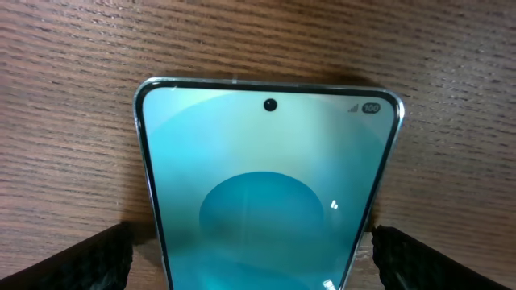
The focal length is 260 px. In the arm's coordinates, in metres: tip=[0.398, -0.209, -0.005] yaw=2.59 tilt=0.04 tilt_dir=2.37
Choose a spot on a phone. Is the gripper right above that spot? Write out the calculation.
Phone: pixel (266, 152)
Where the gripper would land: (255, 238)
Offset right in the image ≈ 0.003 m
Offset up in the image ≈ 0.037 m
Image right, in the arm's axes = (cos(yaw), sin(yaw)) = (cos(2.59), sin(2.59)) = (-0.852, 0.524)
Image up, in the arm's axes = (-sin(yaw), cos(yaw)) = (-0.524, -0.852)
Move = offset right × image right + offset up × image up = 0.003 × (-0.852, 0.524) + 0.037 × (-0.524, -0.852) = (-0.022, -0.030) m
New position = tip + move = (0.398, -0.209) + (-0.022, -0.030) = (0.376, -0.239) m
Distance to move = √((-0.022)² + (-0.030)²) = 0.037 m
Lined up (within 0.02 m)? 0.037 ≥ 0.02, so no
